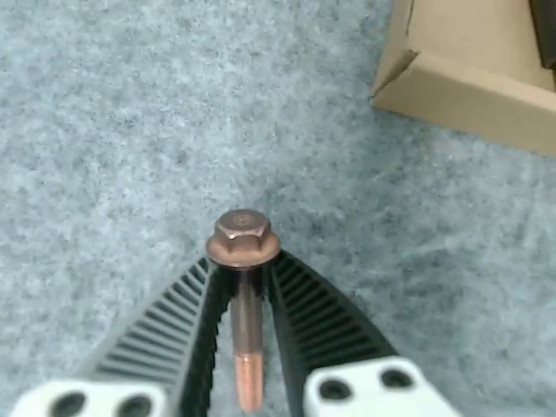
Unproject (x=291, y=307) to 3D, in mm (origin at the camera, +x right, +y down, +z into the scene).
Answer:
(4, 24, 99)

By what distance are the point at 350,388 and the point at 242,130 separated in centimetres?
11.2

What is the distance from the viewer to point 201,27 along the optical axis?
0.163 m

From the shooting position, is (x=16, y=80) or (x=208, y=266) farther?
(x=16, y=80)

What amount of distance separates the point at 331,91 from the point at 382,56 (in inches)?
1.09

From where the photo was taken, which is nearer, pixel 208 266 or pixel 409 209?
pixel 208 266

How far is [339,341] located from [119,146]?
116 mm

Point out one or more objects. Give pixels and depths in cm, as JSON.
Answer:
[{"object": "bolt", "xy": [242, 238], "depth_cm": 11.5}]

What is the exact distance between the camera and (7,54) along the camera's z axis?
0.157 meters

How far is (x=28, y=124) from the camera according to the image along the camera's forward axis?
0.508 ft

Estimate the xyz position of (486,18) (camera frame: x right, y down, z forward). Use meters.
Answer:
(0.097, -0.089, 0.181)

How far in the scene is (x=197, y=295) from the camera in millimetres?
102

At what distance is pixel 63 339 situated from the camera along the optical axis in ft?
0.479

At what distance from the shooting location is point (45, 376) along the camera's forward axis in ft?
0.474

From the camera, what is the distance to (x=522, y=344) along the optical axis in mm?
161

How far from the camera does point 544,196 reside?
0.168m

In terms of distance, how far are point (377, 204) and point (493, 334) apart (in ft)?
0.232
